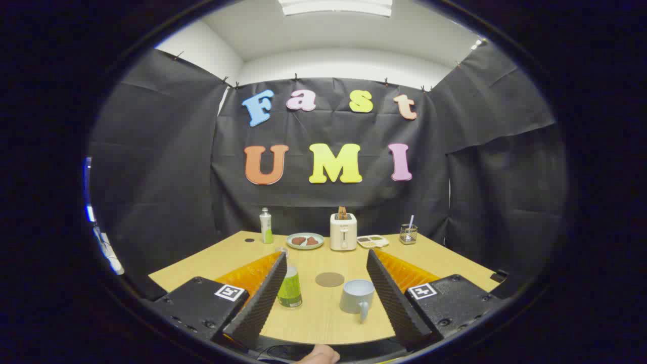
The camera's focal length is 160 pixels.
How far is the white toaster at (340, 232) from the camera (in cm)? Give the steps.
Real size ≈ 11.9 cm
Endpoints: (330, 232), (356, 232)
Size in pixels = 356 - 330 = 26 px
Distance = focal length · real size / size in pixels = 160 · 11.9 / 26 = 73.2 cm
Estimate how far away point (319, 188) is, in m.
1.04
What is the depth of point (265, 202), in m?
1.01
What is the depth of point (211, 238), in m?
0.86
